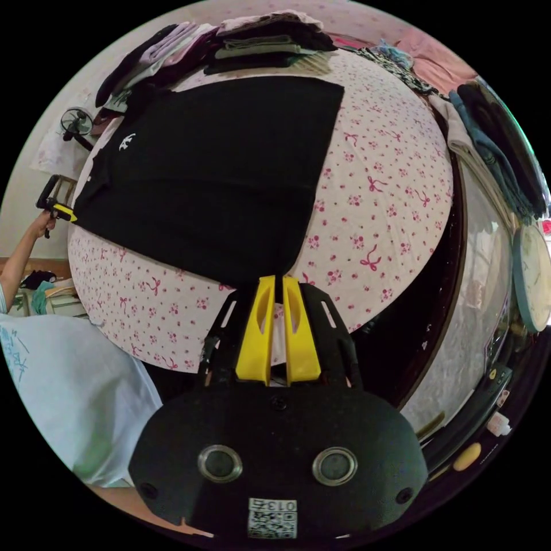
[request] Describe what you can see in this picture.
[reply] A fisheye view shows a gripper with yellow jaws in front of a black garment spread on a white bed cover with a pink pattern, with piles of folded clothes around the edges and a person's hand holding another device at the left.
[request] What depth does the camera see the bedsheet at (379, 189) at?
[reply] 0.175m
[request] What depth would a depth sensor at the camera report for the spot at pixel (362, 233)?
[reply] 0.179m
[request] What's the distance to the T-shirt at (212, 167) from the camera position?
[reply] 0.190m
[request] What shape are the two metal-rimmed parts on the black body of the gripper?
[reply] Round
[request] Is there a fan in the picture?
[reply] Yes, at the left.
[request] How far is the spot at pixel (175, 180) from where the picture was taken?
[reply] 0.196m
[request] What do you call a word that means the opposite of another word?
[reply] An antonym
